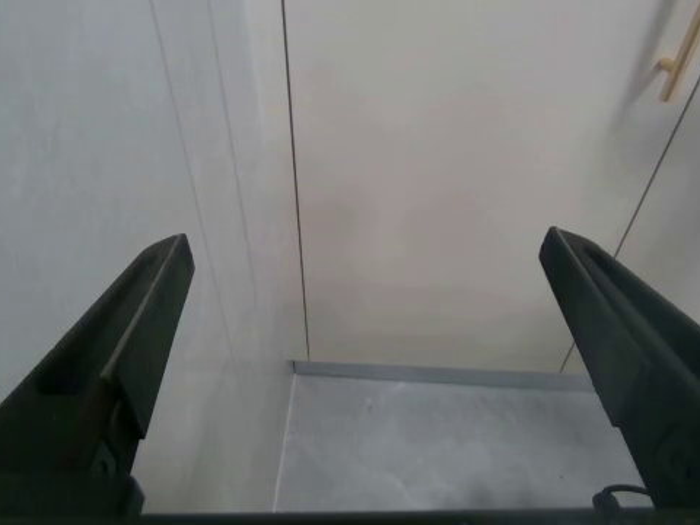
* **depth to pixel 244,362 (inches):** 18
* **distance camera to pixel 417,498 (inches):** 28
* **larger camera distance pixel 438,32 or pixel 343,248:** pixel 343,248
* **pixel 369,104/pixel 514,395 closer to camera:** pixel 369,104
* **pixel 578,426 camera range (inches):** 32
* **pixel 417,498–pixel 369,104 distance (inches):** 23
